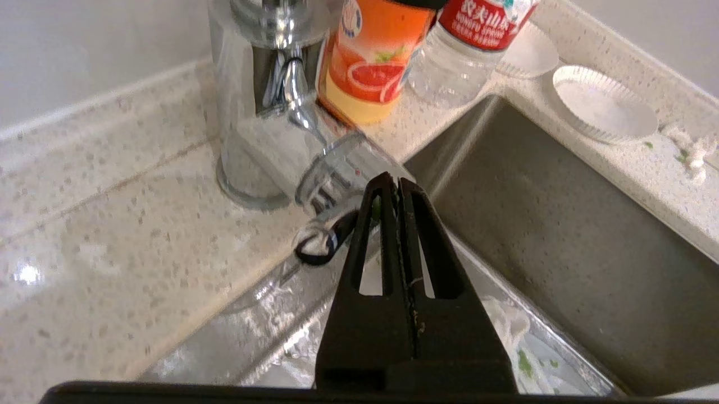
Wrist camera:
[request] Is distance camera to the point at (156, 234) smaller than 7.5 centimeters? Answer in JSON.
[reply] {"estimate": false}
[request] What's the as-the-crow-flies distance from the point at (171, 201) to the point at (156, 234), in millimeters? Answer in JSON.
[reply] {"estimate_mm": 20}
